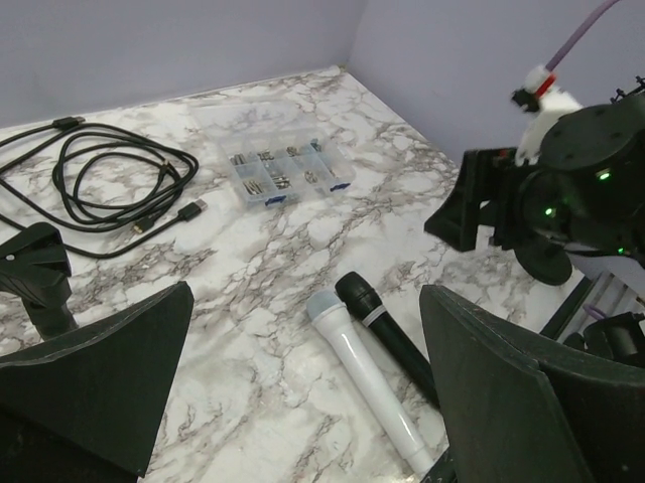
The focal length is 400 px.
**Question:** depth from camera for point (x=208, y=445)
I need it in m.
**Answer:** 0.397

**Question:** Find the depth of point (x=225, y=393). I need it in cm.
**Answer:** 43.2

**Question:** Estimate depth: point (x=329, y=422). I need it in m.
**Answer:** 0.445

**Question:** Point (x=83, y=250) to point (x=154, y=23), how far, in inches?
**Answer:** 14.8

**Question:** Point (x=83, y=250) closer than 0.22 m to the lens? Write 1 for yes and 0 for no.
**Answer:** 0

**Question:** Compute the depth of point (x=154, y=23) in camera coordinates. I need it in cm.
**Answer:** 60.9

